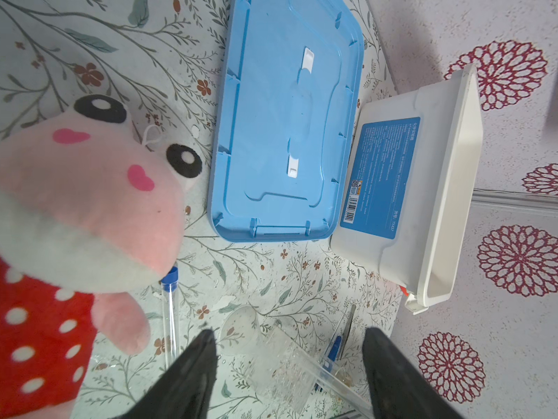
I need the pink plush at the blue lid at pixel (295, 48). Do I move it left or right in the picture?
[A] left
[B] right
B
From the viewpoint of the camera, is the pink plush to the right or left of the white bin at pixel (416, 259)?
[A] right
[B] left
B
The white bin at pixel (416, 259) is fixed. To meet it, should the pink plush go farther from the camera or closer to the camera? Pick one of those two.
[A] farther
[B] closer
A
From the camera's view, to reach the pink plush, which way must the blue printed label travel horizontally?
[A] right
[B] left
B
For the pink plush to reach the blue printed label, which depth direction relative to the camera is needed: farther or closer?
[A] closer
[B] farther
B
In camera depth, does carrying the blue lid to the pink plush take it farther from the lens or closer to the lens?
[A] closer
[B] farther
A
